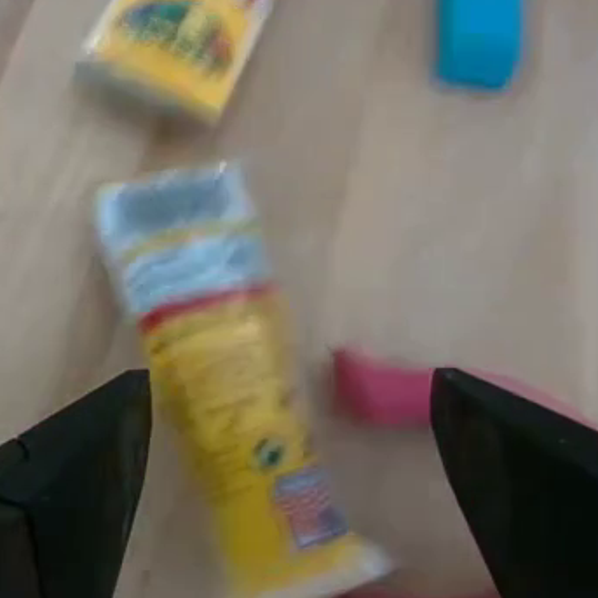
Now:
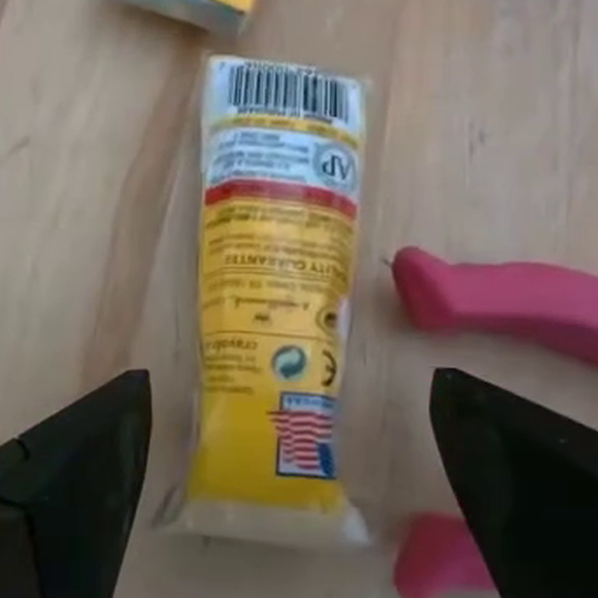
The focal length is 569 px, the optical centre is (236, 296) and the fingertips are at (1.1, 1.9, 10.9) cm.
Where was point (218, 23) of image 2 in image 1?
[192, 115]
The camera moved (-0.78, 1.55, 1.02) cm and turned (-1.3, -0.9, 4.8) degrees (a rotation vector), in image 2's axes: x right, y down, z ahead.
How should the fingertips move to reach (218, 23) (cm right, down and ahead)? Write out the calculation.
Same point in image 1: (192, 115)
Lens distortion: small
Without the rotation = (192, 115) rotated by (1.3, 0.9, -4.8) degrees = (185, 105)
Shift in y = 105 - 23 = 82 px
Pixels from centre = 105 - 296 = -191 px
Depth = (focal length * move down - pixels from centre * move ahead) / shift = (569 * 1.55 - (-191) * 1.02) / 82 = (881.95 - (-194.82)) / 82 = 1076.77 / 82 = 13.1 cm
Right of the camera = (x - centre x) * depth / focal length = (218 - 236) * 13.1 / 569 = -0.4 cm
Down from the camera = (y - centre y) * depth / focal length = (23 - 296) * 13.1 / 569 = -6.3 cm
Offset = (right, down, depth) - fingertips = (-0.4, -6.3, 13.1) - (1.1, 1.9, 10.9) = (-1.5, -8.2, 2.2) cm
Would closing now pinch that exact spot? no
